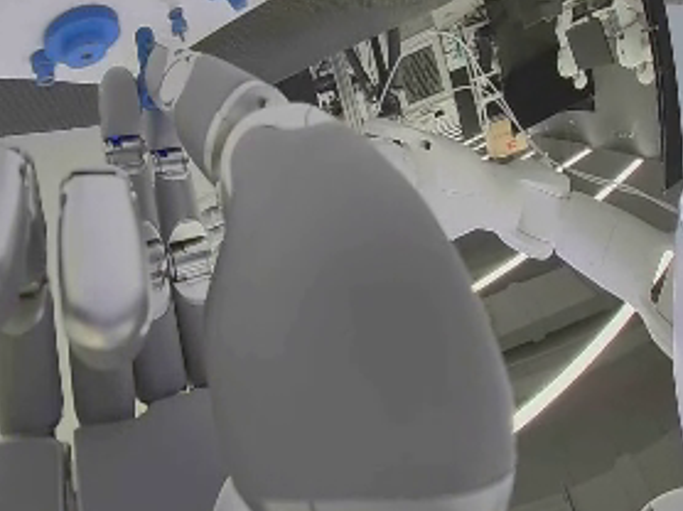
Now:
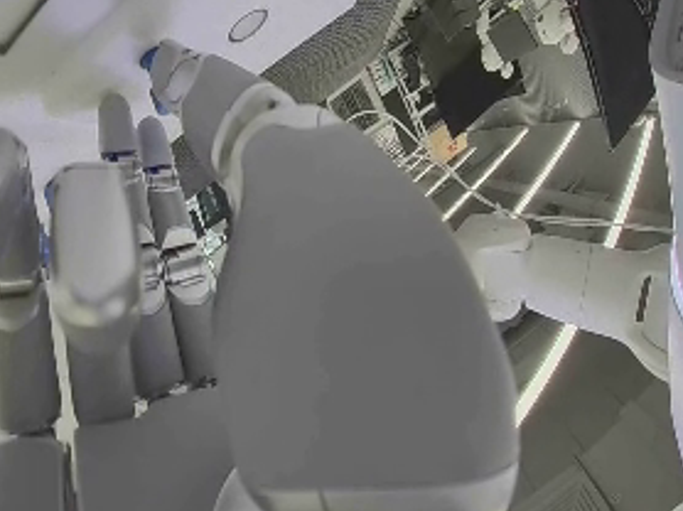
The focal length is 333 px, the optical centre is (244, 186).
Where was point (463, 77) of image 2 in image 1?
[534, 74]
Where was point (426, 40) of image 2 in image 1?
[503, 25]
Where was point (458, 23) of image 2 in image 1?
[538, 13]
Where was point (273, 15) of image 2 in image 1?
out of view
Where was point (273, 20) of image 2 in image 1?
out of view
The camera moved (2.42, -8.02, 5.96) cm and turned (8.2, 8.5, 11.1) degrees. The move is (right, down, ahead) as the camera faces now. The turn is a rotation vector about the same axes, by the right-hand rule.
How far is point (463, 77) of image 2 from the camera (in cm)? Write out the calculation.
Same point in image 1: (534, 74)
Lens distortion: too large to triangulate
Depth by eye: about 205.8 cm
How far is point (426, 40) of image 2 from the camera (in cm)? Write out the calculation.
Same point in image 1: (503, 25)
Lens distortion: too large to triangulate
Depth by eye: about 214.1 cm
